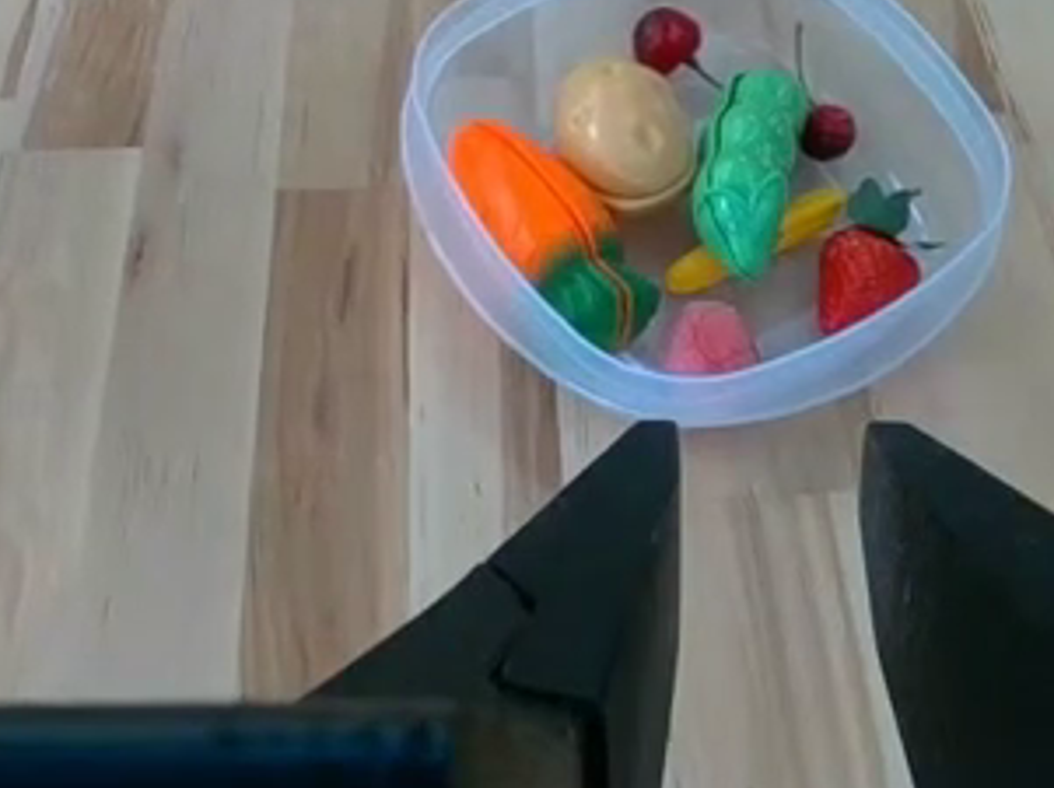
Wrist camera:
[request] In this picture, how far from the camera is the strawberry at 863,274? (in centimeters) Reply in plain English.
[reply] Measured from the camera, the strawberry at 863,274 is 35.1 centimeters away.
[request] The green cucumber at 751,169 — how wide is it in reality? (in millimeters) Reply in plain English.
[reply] The physical width of the green cucumber at 751,169 comes out to 29 millimeters.
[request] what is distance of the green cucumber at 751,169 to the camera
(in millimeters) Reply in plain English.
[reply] Seen from the camera, the green cucumber at 751,169 lies at a depth of 348 millimeters.
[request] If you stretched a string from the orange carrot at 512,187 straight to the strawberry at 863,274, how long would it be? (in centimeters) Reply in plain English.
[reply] As the crow flies, the orange carrot at 512,187 to the strawberry at 863,274 is 11.0 centimeters.
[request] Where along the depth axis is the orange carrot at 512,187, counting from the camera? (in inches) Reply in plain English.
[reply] The camera is separated from the orange carrot at 512,187 by 13.3 inches.
